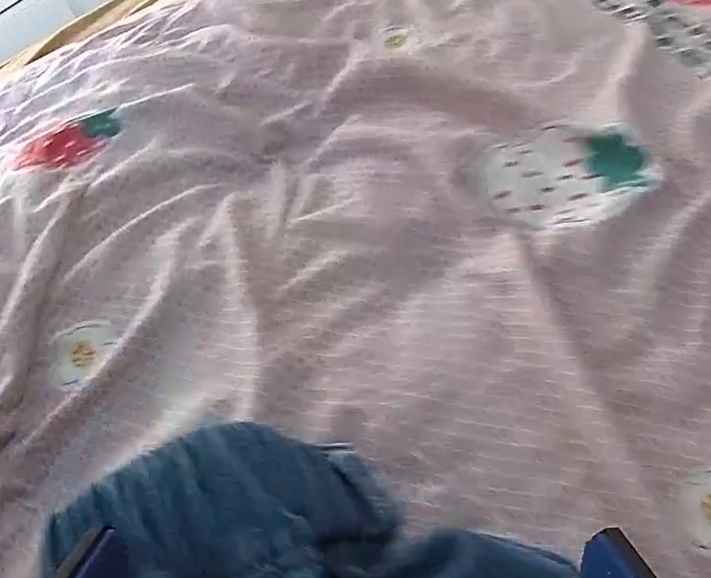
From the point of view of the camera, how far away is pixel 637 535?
5.94 inches

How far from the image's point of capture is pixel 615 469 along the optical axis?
0.16 meters

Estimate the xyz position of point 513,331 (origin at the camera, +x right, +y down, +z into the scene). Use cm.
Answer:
(5.5, 1.4, 20.0)

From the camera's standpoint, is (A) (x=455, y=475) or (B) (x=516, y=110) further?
(B) (x=516, y=110)

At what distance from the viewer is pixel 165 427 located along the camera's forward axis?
0.655ft

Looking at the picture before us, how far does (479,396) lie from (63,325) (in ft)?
0.57

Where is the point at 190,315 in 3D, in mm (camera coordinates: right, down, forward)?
(-65, 9, 226)

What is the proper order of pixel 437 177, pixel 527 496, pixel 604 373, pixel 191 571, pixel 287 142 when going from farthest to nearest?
pixel 287 142 > pixel 437 177 > pixel 604 373 > pixel 527 496 > pixel 191 571

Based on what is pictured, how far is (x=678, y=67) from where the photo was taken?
0.27m

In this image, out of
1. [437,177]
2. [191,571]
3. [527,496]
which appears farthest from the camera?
[437,177]

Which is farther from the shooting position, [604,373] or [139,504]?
[604,373]

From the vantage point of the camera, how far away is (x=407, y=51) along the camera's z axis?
0.963 feet

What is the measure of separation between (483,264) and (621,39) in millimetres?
183

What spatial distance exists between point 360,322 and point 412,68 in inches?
5.49

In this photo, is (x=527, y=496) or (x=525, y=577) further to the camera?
(x=527, y=496)

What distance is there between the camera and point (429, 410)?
0.19 metres

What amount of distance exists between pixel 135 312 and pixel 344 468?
13.4 cm

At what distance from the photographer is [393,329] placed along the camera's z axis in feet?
0.69

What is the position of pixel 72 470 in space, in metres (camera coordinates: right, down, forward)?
(-0.111, 0.068, 0.203)

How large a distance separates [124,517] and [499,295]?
14.7cm

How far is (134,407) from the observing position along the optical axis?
0.21 m

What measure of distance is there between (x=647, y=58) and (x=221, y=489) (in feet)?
0.97

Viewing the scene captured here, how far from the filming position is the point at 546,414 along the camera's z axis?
0.595 feet
